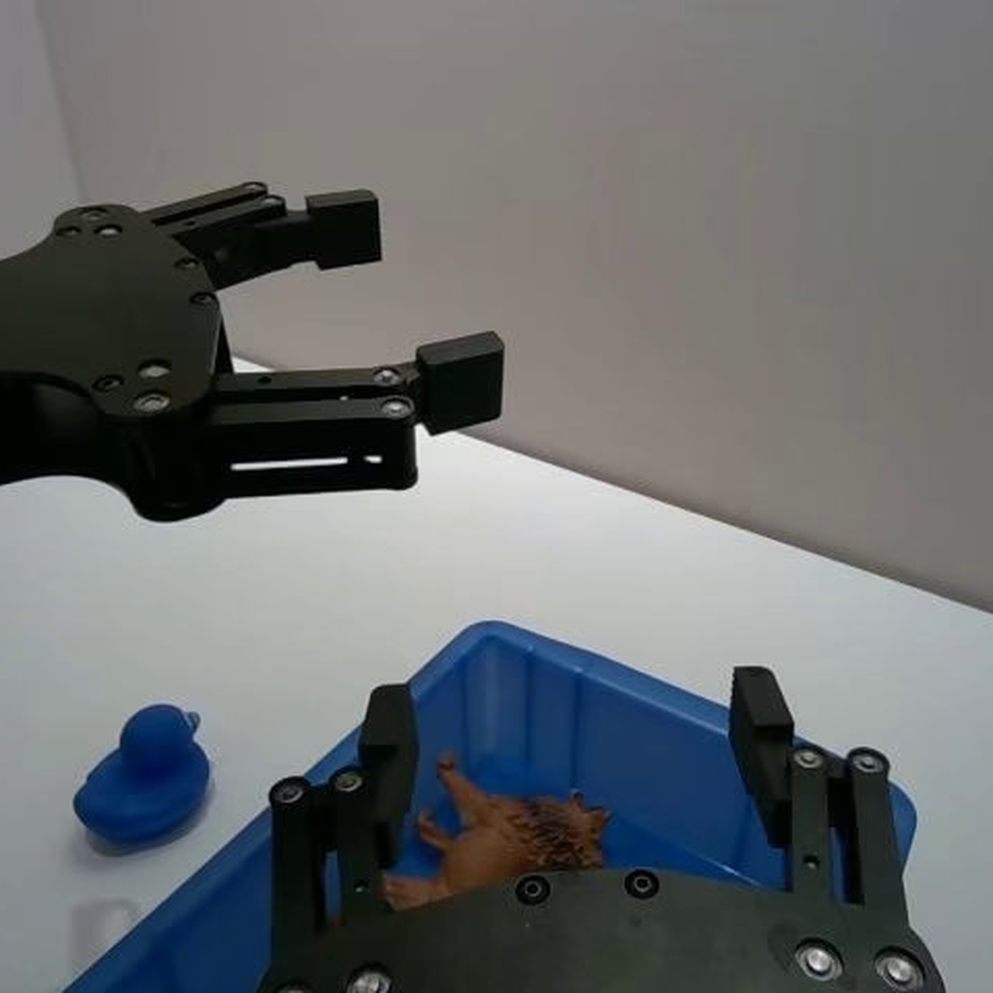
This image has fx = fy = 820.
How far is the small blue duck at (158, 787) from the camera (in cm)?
33.6
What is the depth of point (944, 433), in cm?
45.5
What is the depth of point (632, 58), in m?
0.469
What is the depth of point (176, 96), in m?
0.688
